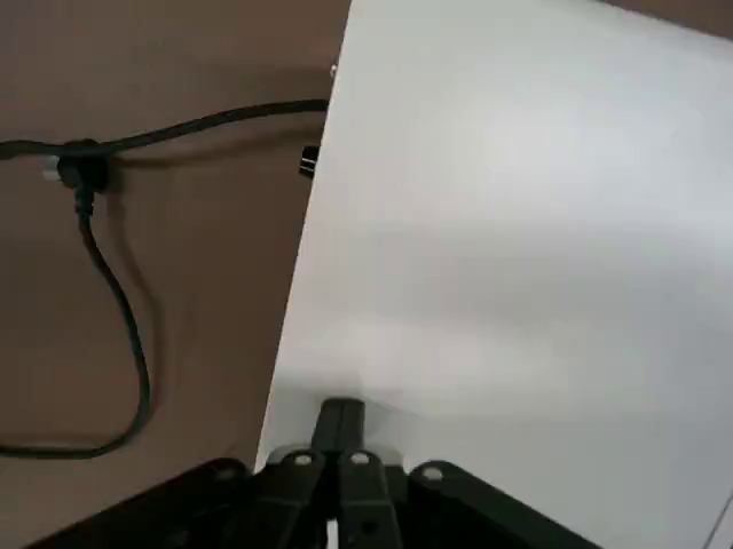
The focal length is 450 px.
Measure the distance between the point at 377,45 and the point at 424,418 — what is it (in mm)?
121

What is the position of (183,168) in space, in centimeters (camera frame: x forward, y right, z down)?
(33.5, -14.0, -8.5)

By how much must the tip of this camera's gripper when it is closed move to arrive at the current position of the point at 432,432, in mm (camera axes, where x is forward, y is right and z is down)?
(2, 31, 4)

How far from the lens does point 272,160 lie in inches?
13.21

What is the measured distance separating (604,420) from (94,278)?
1.197ft

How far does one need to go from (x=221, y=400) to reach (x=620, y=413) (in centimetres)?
31.6

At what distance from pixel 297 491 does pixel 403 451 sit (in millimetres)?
71

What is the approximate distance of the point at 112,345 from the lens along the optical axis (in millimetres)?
368

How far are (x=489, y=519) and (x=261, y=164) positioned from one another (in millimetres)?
303

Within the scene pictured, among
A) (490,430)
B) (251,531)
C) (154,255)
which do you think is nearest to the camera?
(251,531)

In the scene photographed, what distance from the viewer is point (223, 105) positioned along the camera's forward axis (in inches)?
12.78

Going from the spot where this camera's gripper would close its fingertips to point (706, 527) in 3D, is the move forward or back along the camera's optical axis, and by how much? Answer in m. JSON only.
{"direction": "forward", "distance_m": 0.024}

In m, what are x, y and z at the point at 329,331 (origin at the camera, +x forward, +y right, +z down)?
(0.147, -0.013, 0.017)

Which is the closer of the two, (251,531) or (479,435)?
(251,531)

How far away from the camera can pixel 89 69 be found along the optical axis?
0.315 meters

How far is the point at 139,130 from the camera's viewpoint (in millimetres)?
327

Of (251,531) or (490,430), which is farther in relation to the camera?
(490,430)

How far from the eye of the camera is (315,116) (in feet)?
1.079

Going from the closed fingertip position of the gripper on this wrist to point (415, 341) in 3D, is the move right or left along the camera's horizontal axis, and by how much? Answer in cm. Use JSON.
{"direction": "right", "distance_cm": 2.4}

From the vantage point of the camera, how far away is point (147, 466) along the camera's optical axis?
39.7 centimetres

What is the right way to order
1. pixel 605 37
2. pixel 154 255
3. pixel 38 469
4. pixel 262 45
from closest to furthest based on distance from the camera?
1. pixel 605 37
2. pixel 262 45
3. pixel 154 255
4. pixel 38 469

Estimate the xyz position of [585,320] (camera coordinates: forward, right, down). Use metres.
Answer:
(0.152, 0.075, 0.014)

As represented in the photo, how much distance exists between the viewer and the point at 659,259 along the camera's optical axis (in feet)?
0.488

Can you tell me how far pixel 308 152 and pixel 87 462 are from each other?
357 millimetres

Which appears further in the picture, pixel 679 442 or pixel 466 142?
pixel 679 442

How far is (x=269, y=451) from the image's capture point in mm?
156

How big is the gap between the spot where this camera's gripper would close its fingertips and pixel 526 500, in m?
0.077
